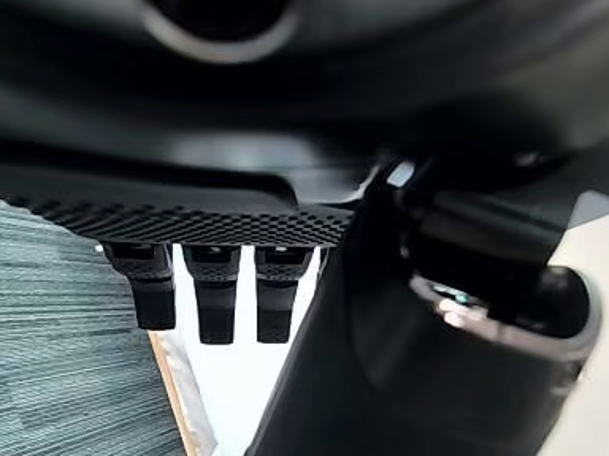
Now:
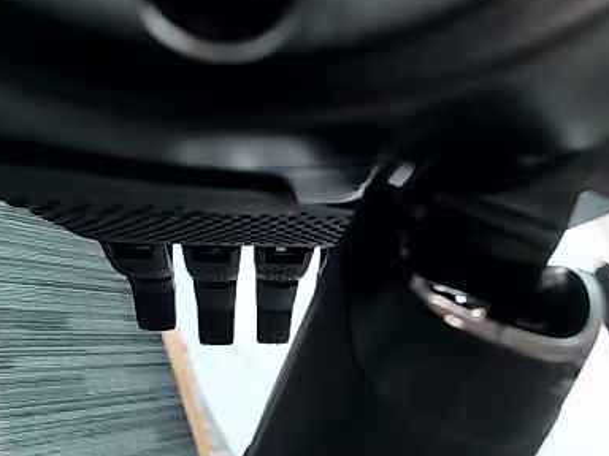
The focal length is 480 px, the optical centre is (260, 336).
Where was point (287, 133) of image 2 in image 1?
on the gripper
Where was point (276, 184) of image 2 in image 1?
on the gripper
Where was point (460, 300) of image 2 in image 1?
on the gripper
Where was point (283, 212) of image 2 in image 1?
on the gripper
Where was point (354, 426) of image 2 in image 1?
on the gripper
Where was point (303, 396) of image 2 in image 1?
on the gripper
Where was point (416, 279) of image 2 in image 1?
on the gripper
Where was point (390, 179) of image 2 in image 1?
on the gripper
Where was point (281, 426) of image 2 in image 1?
on the gripper
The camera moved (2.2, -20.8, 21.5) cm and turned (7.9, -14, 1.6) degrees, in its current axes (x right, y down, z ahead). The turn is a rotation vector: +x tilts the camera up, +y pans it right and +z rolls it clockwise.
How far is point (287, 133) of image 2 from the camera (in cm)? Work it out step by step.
Same point in image 1: it moves with the camera, so can't triangulate
Depth by eye: about 5.1 cm
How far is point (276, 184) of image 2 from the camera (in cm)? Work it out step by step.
Same point in image 1: it moves with the camera, so can't triangulate
Depth by eye: about 6.0 cm
